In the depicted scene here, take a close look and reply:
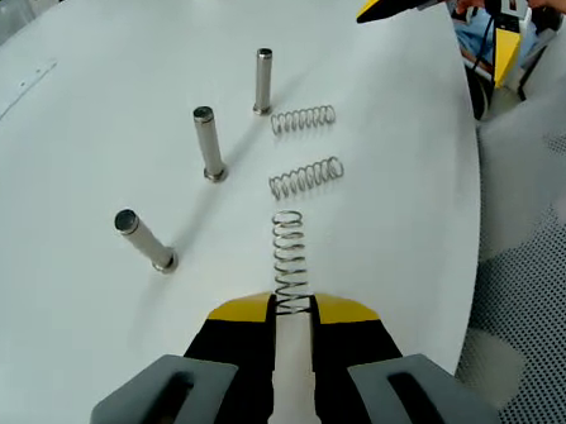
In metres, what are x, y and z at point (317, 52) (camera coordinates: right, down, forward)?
(0.040, -0.186, 0.272)

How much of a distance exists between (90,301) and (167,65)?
0.247 meters

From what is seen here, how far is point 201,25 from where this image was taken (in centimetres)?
29.2

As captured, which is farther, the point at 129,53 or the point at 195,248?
the point at 129,53

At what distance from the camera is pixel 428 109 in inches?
9.54

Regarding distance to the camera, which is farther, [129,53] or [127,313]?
[129,53]

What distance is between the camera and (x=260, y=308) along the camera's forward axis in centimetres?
9.8

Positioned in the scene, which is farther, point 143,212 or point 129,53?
point 129,53

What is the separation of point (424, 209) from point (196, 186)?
169 mm

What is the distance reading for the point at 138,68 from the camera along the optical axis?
24.0 cm

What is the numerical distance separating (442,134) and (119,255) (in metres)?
0.296

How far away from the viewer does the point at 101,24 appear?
1.015 ft

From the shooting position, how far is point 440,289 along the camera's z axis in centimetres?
15.7

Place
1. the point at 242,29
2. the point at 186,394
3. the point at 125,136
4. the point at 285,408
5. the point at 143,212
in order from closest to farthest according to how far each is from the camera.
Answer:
the point at 186,394 → the point at 285,408 → the point at 143,212 → the point at 125,136 → the point at 242,29

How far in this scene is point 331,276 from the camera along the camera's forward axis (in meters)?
0.158

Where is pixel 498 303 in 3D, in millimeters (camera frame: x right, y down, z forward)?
(173, 81, 157)

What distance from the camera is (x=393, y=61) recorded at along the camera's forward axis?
283 mm

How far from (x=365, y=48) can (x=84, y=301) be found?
395 millimetres

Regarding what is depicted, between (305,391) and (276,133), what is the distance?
18.3 centimetres

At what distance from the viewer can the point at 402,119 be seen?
0.229 metres

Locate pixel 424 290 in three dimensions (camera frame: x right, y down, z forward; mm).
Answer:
(94, 55, 156)

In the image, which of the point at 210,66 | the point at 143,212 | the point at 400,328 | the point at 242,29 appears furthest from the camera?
the point at 242,29

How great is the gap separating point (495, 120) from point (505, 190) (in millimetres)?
90
